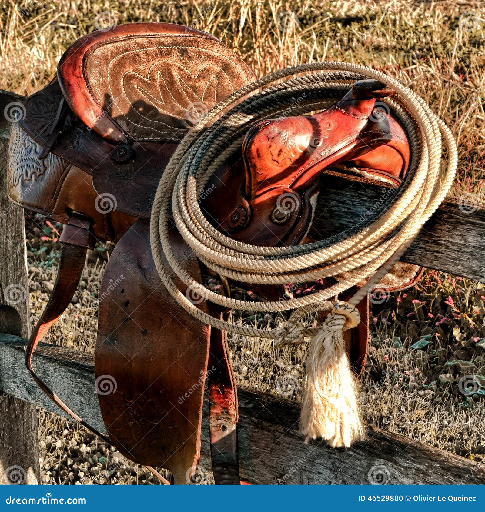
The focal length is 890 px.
[INFO] the frayed rope tassel depth value (feet): 4.7
[INFO] the frayed rope tassel at (x=332, y=383)–the point at (x=148, y=163) distance (feet): 1.8
[INFO] the point at (x=20, y=139) camera depth (feet): 6.1
[INFO] the point at (x=148, y=163)/the point at (x=300, y=222) closer to camera: point at (x=300, y=222)
